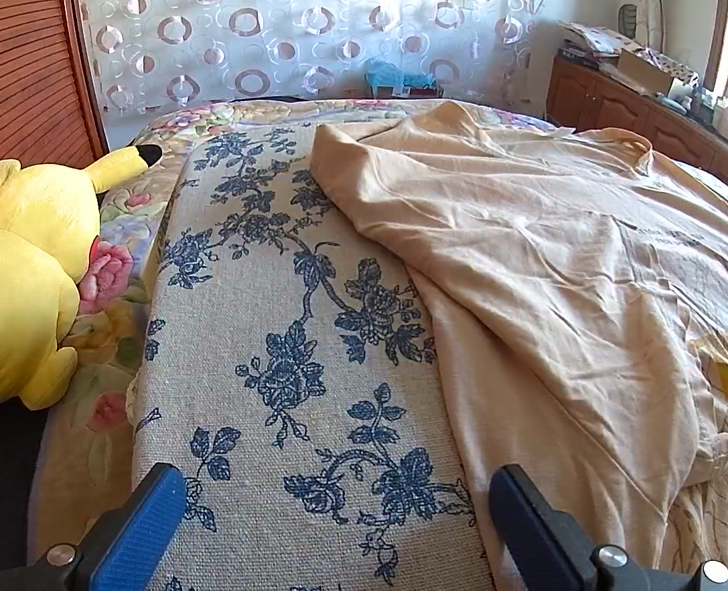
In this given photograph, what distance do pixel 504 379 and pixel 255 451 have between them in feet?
0.275

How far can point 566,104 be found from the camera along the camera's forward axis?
5.982 ft

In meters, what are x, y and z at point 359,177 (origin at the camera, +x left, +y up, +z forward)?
(0.001, 0.059, 0.200)

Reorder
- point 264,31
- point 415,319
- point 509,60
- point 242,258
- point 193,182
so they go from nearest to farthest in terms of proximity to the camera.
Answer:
point 415,319, point 242,258, point 193,182, point 264,31, point 509,60

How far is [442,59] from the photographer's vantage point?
1768 millimetres

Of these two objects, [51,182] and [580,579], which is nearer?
[580,579]

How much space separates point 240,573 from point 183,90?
6.659 feet

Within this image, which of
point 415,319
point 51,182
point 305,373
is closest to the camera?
point 305,373

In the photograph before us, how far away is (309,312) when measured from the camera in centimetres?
15.2

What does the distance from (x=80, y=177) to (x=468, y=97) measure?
1.904 metres

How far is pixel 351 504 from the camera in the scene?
100mm

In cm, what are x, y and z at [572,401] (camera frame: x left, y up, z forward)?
(-7.0, -3.3, 12.2)

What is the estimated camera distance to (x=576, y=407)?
0.394 feet

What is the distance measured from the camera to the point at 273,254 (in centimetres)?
17.7

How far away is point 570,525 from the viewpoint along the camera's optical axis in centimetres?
7.4

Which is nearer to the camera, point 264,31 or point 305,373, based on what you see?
point 305,373

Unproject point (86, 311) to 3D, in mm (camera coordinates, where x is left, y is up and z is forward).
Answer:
(345, -7, 432)

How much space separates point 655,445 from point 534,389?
0.050m

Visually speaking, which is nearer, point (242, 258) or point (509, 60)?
point (242, 258)

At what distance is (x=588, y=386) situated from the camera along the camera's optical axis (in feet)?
0.415

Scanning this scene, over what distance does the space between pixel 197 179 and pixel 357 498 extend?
20.9 centimetres

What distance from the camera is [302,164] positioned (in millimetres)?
246

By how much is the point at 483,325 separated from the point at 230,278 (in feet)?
0.334
